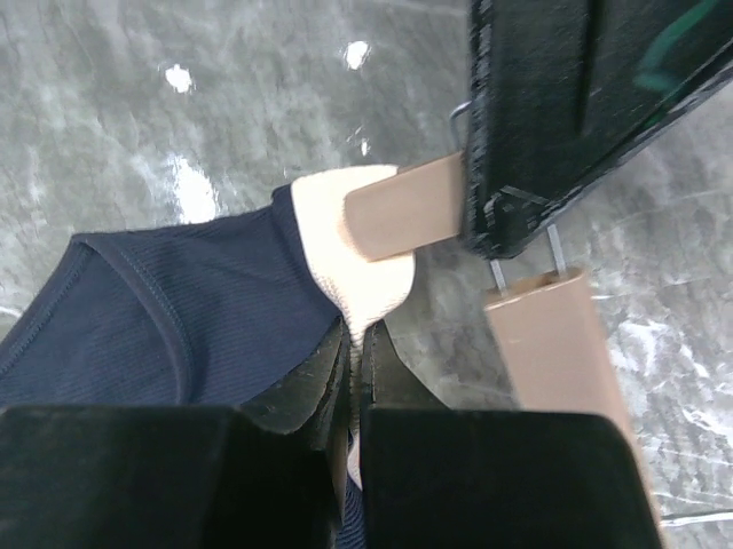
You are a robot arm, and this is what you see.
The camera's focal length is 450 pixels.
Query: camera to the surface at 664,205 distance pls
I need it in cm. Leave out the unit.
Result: 19.7
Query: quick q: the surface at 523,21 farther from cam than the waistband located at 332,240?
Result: No
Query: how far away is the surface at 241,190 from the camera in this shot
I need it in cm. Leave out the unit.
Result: 17.9
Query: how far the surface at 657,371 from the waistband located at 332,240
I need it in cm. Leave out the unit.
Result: 15.8
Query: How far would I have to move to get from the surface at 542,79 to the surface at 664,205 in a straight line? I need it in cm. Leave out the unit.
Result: 14.2
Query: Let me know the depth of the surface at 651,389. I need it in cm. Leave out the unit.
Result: 19.5
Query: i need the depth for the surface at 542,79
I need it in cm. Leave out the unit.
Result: 9.0
